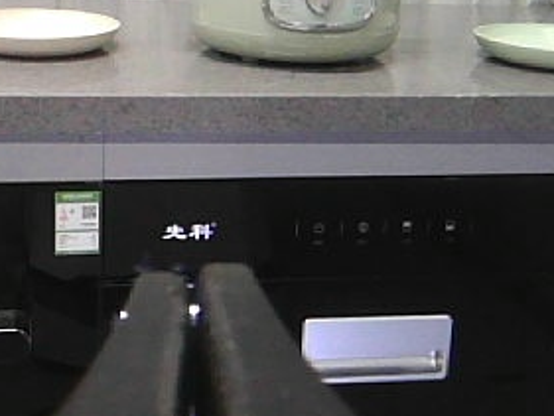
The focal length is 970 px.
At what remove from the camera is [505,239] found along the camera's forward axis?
1.074m

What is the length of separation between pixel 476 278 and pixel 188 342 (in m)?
1.008

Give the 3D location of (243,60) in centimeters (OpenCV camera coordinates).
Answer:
(-3.7, -16.5, 108.7)

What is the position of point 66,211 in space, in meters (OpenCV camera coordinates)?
(-0.200, 0.005, 0.924)

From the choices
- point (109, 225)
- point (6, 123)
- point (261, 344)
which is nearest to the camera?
point (261, 344)

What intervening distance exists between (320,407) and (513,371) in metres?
1.088

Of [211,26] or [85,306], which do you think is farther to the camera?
[211,26]

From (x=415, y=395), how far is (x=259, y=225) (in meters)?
0.271

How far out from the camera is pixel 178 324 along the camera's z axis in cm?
10.3

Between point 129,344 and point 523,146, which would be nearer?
point 129,344

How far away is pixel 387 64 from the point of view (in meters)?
1.117

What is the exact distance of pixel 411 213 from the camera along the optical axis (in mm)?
1038

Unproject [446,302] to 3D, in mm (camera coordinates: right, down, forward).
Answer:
(178, 98, 1085)

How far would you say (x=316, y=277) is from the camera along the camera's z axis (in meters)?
1.039

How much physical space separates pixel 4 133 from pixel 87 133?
7.6 centimetres

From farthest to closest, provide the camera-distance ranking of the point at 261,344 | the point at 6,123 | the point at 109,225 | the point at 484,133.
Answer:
1. the point at 484,133
2. the point at 109,225
3. the point at 6,123
4. the point at 261,344

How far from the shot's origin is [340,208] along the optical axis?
101.7 centimetres

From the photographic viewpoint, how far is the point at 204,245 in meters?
0.967

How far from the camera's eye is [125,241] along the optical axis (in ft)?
3.114

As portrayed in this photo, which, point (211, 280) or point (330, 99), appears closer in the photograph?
point (211, 280)

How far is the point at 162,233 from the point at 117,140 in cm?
10.4

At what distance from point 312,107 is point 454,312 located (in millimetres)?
290

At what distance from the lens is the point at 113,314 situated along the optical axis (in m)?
0.969
